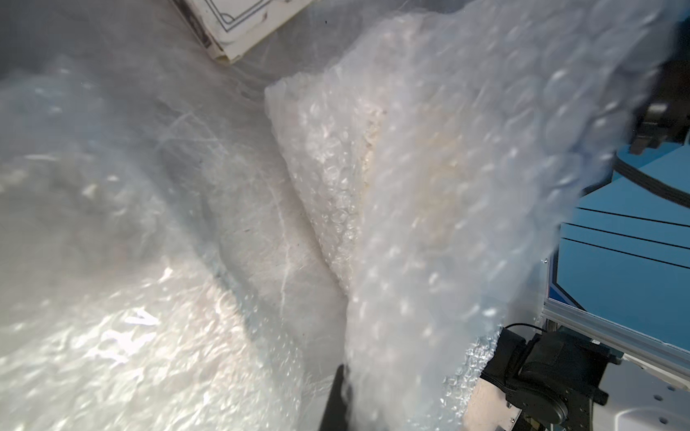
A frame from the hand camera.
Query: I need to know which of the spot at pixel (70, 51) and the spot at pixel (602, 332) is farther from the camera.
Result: The spot at pixel (602, 332).
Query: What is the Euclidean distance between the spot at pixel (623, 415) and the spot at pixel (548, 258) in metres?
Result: 0.386 meters.
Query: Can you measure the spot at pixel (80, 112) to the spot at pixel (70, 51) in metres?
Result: 0.051 meters.
